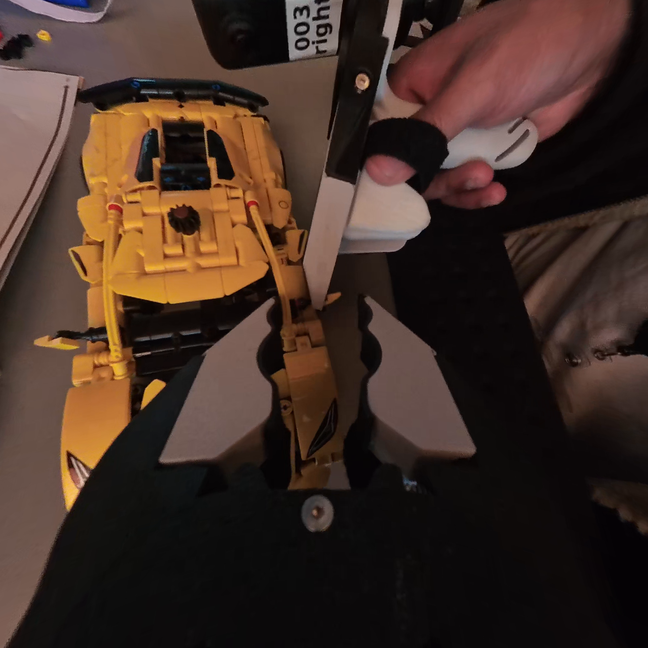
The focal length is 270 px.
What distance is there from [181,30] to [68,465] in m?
0.40

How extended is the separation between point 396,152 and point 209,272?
10.1cm

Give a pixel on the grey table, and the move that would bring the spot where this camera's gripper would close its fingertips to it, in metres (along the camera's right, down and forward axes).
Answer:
[28, 456], offset (-0.162, 0.087, -0.003)

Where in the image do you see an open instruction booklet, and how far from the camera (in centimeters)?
(28, 158), 20.3 centimeters

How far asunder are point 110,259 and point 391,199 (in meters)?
0.14

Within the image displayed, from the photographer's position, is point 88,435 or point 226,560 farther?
point 88,435

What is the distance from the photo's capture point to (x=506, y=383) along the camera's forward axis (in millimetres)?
189

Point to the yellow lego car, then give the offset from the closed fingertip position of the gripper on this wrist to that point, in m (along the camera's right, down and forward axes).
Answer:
(182,245), offset (-0.066, -0.022, -0.025)

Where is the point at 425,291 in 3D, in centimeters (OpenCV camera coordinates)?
(7.7, -2.5, 20.8)

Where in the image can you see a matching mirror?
(56, 342)

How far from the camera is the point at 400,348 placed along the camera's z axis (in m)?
0.10

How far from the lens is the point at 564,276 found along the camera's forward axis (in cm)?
21.5

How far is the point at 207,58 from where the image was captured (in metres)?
0.28

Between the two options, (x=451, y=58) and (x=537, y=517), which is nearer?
(x=537, y=517)

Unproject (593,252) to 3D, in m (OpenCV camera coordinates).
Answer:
(0.203, -0.054, 0.205)

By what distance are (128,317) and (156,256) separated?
3.6 cm

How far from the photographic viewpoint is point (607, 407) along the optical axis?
0.19 m

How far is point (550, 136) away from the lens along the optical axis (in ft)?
0.52

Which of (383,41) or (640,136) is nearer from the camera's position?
(383,41)

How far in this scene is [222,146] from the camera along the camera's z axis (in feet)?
0.52

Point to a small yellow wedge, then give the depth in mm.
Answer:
(331, 297), 156 mm

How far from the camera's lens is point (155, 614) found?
0.04 m

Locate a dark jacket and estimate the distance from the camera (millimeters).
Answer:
(456,298), 208 millimeters
